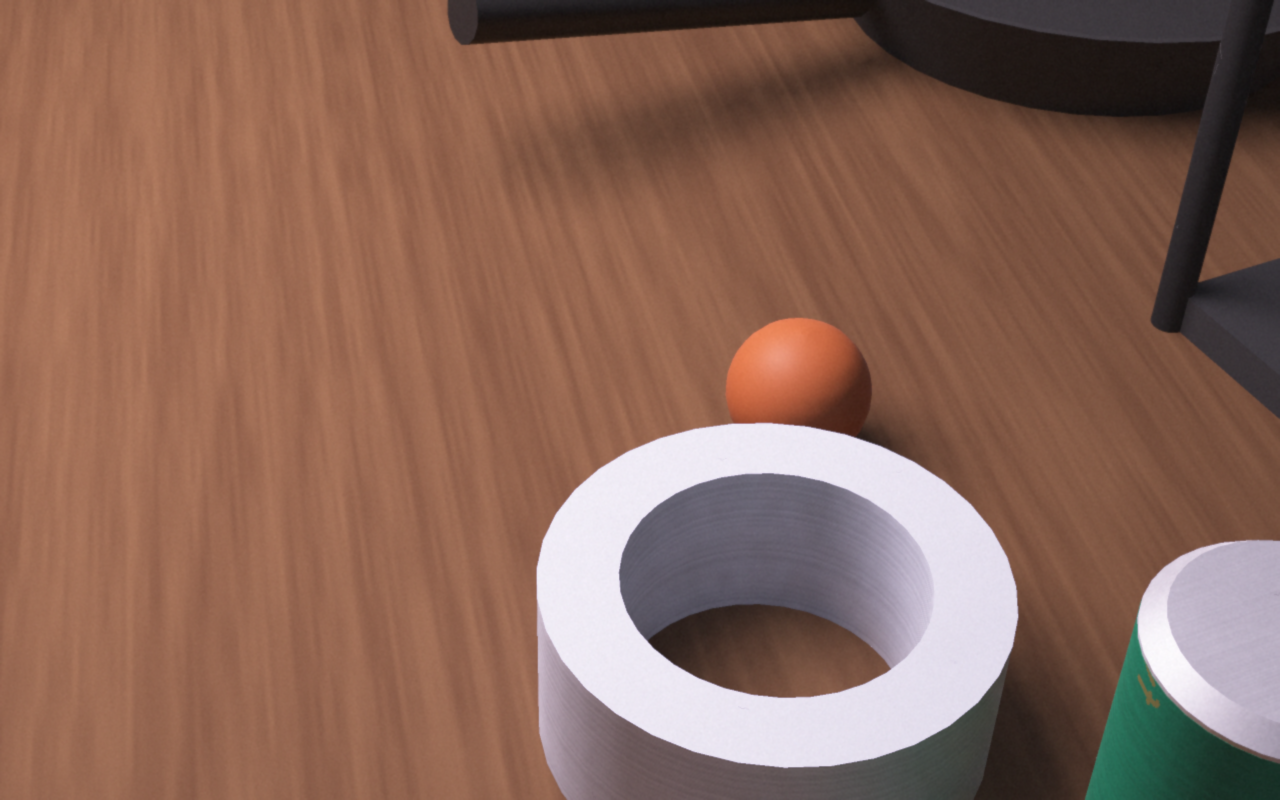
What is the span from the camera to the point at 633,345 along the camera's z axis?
0.59 metres

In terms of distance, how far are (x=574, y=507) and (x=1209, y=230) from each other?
24.2 centimetres

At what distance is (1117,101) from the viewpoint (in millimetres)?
700

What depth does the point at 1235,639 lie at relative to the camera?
31.4 cm

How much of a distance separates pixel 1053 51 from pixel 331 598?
345 mm

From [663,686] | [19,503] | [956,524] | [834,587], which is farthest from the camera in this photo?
[19,503]

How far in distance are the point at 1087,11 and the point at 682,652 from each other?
1.313ft

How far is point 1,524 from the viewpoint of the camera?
1.707ft

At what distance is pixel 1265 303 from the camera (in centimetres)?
59.5

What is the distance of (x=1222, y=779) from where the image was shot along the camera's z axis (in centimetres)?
30.8

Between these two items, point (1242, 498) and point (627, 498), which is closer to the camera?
point (627, 498)

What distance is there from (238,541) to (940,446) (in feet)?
0.69

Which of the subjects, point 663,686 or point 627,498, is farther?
point 627,498

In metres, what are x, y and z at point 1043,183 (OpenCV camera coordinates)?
(0.147, -0.079, 0.672)

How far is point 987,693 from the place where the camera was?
1.376 ft

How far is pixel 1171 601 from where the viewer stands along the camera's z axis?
321mm

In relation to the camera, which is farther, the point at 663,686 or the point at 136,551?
the point at 136,551

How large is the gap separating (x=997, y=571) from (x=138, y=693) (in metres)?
0.22

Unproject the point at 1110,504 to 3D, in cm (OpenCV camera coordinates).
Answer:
(13.7, 3.1, 53.9)

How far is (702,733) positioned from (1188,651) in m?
0.13

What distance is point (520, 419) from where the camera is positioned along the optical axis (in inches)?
22.11

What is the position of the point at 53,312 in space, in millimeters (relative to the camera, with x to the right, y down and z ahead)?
(-190, -28, 597)

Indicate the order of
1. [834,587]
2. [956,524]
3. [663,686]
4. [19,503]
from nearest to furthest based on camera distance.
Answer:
1. [663,686]
2. [956,524]
3. [834,587]
4. [19,503]
